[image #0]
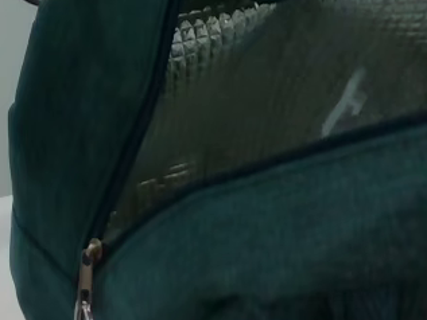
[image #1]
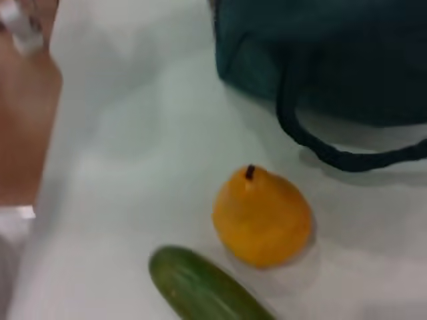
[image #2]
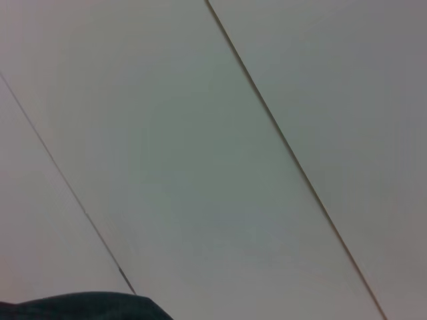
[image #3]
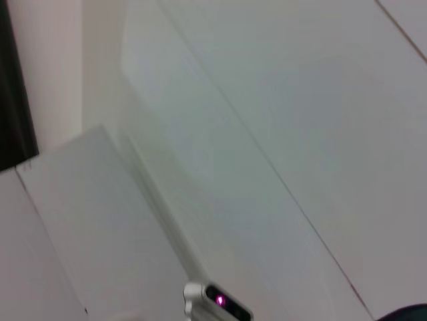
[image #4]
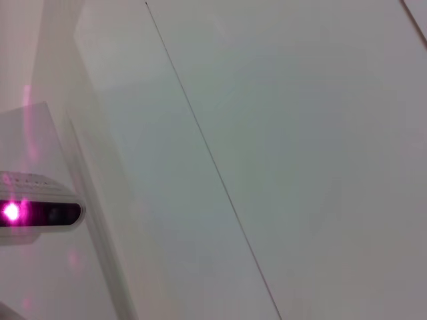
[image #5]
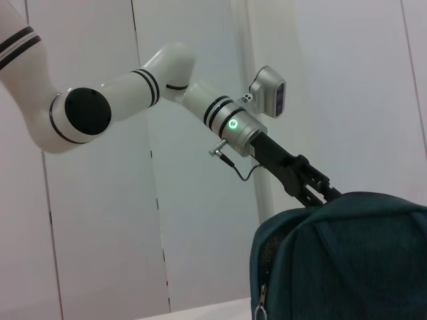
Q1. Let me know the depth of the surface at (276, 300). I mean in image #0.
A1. 22.8 cm.

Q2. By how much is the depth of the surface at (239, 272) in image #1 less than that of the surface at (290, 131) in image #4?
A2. 19.7 cm.

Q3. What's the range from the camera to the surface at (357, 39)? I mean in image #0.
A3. 33.9 cm.

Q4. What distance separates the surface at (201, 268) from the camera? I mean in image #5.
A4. 153.4 cm.

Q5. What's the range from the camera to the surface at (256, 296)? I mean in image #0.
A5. 23.1 cm.

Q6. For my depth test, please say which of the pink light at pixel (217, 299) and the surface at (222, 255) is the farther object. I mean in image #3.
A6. The surface at (222, 255).

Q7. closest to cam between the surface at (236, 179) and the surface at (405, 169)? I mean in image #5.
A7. The surface at (405, 169).

